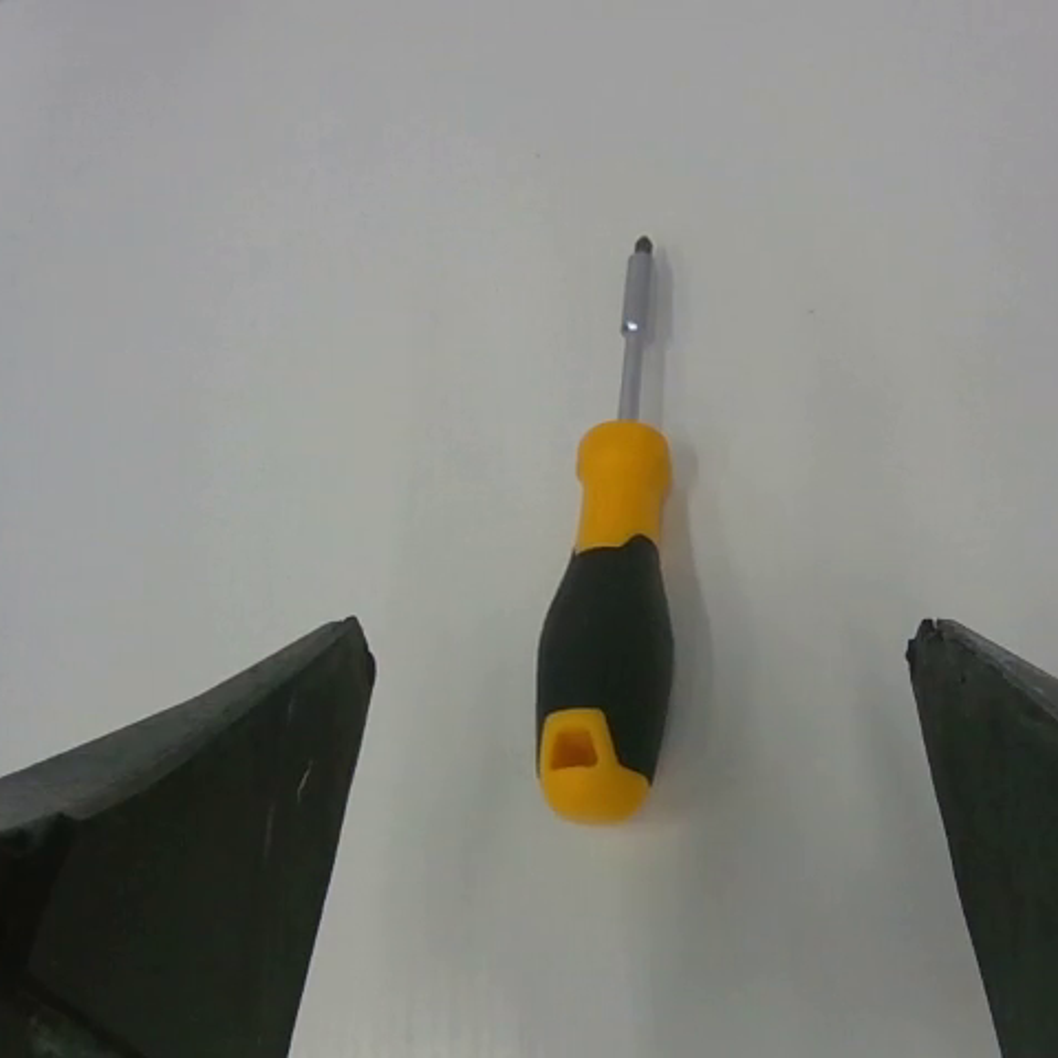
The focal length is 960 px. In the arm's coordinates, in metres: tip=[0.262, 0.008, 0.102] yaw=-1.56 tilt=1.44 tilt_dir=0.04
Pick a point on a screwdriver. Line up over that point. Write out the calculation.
Screwdriver: at (609, 640)
Going straight down, the gripper lands at: (719, 804)
Gap right in the picture ~ -0.021 m
Gap up in the picture ~ 0.030 m
Picture right, in the arm's axes = (cos(yaw), sin(yaw)) = (cos(-1.56), sin(-1.56)) = (0.011, -1.000)
Picture up, in the arm's axes = (-sin(yaw), cos(yaw)) = (1.000, 0.011)
Move = gap right * picture right + gap up * picture up = -0.021 * (0.011, -1.000) + 0.030 * (1.000, 0.011) = (0.030, 0.021) m
Target = tip + move = (0.262, 0.008) + (0.030, 0.021) = (0.292, 0.029) m
Distance to move = sqrt(0.030**2 + 0.021**2) = 0.037 m
Lined up before the move (within 0.02 m)? 0.037 >= 0.02, so no
